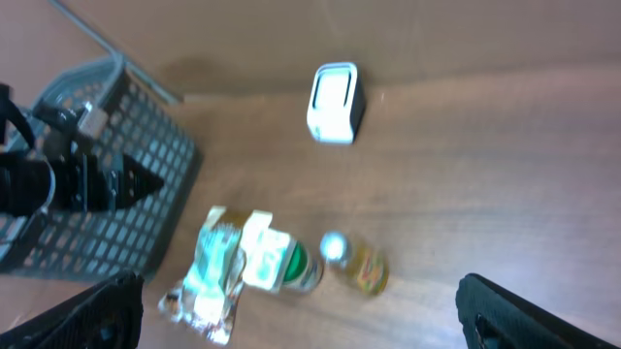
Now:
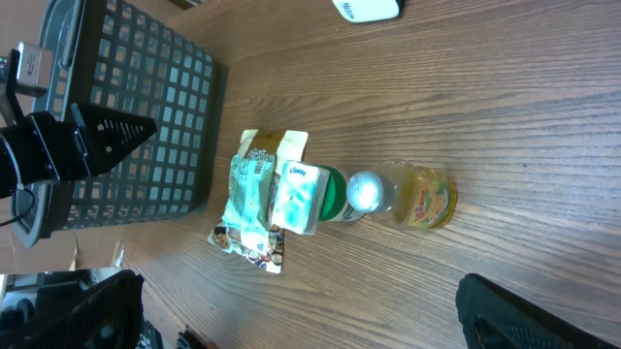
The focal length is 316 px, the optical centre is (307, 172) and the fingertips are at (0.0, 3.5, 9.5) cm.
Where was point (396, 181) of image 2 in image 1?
[353, 242]
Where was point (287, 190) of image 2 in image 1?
[261, 251]
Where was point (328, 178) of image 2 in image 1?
[295, 245]
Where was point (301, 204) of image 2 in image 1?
[272, 263]
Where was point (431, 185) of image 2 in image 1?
[373, 256]
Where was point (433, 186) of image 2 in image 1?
[374, 257]
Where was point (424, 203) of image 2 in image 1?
[368, 266]
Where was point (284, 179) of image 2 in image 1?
[260, 242]
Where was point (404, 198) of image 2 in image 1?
[357, 256]
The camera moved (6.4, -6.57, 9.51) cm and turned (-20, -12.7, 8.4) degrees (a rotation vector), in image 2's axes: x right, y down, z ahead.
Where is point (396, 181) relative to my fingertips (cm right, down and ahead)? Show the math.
Same point in image 1: (353, 242)
Lens distortion: small
With the camera's turn undone = (353, 242) rotated by (20, 12.7, -8.4) degrees = (430, 118)
Shift in y = 118 − 181 = -63 px
Pixels from centre = 118 − 172 = -54 px
Depth = (focal length × move down − pixels from centre × move ahead) ÷ shift = (316 × (-6.57) − (-54) × 9.51) ÷ (-63) = (-2076.12 − (-513.54)) ÷ (-63) = -1562.58 ÷ (-63) = 24.8 cm
Right of the camera = (x − centre x) × depth ÷ focal length = (396 − 307) × 24.8 ÷ 316 = 7.0 cm
Down from the camera = (y − centre y) × depth ÷ focal length = (181 − 172) × 24.8 ÷ 316 = 0.7 cm
Offset = (right, down, depth) − fingertips = (7.0, 0.7, 24.8) − (0.0, 3.5, 9.5) = (7.0, -2.8, 15.3) cm
Between the fingers? no
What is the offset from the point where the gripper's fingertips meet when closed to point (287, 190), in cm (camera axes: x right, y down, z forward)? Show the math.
Same point in image 1: (261, 251)
Lens distortion: small
With the camera's turn undone = (261, 251) rotated by (20, 12.7, -8.4) degrees = (336, 139)
Shift in y = 139 − 190 = -51 px
Pixels from centre = 139 − 172 = -33 px
Depth = (focal length × move down − pixels from centre × move ahead) ÷ shift = (316 × (-6.57) − (-33) × 9.51) ÷ (-51) = (-2076.12 − (-313.83)) ÷ (-51) = -1762.29 ÷ (-51) = 34.6 cm
Right of the camera = (x − centre x) × depth ÷ focal length = (287 − 307) × 34.6 ÷ 316 = -2.2 cm
Down from the camera = (y − centre y) × depth ÷ focal length = (190 − 172) × 34.6 ÷ 316 = 2.0 cm
Offset = (right, down, depth) − fingertips = (-2.2, 2.0, 34.6) − (0.0, 3.5, 9.5) = (-2.2, -1.5, 25.1) cm
Between the fingers? no
